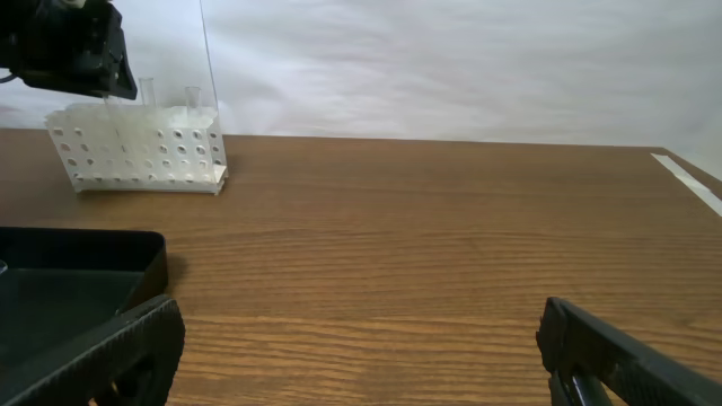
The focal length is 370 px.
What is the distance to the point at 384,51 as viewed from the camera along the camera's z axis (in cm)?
55.1

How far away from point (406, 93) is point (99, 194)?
1.474 ft

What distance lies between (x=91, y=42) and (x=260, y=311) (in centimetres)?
26.8

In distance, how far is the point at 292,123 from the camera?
60.9cm

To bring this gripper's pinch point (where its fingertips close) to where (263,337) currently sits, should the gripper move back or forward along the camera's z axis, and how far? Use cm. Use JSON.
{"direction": "forward", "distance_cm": 19.0}

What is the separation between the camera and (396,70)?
1.861 ft

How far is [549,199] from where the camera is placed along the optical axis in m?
0.489

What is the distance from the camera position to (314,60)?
1.823 feet

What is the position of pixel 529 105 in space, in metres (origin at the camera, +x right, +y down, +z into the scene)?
(0.276, -0.167, 0.602)

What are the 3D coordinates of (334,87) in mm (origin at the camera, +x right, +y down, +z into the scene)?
(-42, -188, 579)

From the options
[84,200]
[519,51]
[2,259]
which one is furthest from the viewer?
[519,51]

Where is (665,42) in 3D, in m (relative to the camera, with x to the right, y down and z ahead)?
(0.458, -0.249, 0.551)

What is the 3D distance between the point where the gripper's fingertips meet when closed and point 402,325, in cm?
22.1

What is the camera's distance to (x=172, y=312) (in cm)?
9.0

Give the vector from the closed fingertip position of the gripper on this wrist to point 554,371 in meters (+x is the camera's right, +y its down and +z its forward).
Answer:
(0.046, 0.010, -0.011)

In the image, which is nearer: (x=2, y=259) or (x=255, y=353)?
(x=255, y=353)

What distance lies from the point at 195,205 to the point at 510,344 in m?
0.365

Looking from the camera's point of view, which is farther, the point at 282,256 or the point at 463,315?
the point at 282,256

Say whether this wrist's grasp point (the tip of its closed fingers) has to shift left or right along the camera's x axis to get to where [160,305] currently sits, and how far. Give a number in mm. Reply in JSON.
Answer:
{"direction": "left", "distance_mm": 49}

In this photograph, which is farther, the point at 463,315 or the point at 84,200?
the point at 84,200

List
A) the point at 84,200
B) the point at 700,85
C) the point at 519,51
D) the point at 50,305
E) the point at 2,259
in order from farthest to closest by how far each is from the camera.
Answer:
1. the point at 700,85
2. the point at 519,51
3. the point at 84,200
4. the point at 2,259
5. the point at 50,305

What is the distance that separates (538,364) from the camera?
279 millimetres

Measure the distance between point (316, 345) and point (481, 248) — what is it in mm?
206

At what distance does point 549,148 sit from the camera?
0.629m

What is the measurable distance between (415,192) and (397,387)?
27.5cm

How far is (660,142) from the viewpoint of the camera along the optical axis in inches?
25.48

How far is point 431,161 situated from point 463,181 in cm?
6.5
